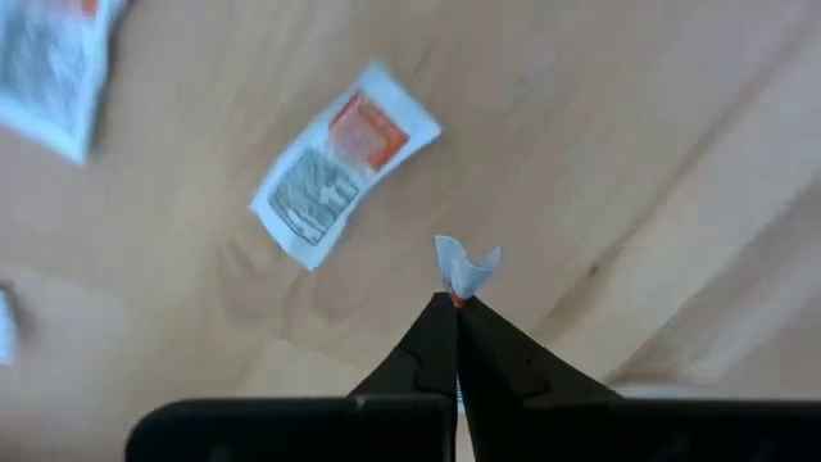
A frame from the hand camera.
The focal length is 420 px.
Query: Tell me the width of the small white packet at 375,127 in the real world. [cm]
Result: Approximately 2.6 centimetres.
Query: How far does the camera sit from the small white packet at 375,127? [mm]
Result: It's roughly 123 millimetres from the lens.
